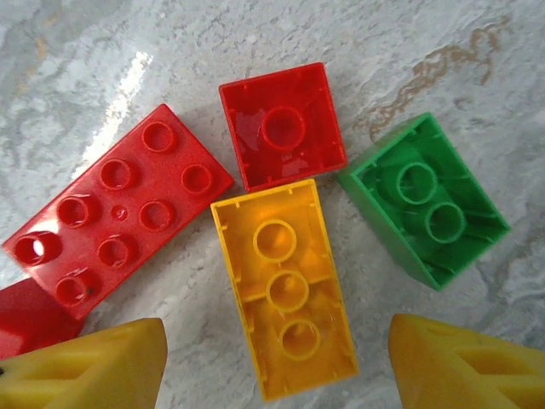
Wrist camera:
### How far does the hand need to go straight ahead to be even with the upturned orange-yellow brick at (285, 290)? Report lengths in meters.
0.014 meters.

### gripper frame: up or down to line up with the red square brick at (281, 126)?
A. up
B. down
A

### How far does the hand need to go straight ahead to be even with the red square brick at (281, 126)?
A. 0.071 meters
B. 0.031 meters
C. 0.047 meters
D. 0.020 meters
B

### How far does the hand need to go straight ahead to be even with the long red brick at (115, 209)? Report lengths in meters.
0.019 meters.

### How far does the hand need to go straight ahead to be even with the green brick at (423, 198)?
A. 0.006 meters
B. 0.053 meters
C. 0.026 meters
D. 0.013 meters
C

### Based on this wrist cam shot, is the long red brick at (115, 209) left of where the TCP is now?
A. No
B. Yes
B

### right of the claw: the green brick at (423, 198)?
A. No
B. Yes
B

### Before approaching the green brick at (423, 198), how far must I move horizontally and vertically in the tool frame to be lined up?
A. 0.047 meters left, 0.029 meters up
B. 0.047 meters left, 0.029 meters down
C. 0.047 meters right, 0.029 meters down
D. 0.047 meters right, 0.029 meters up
D

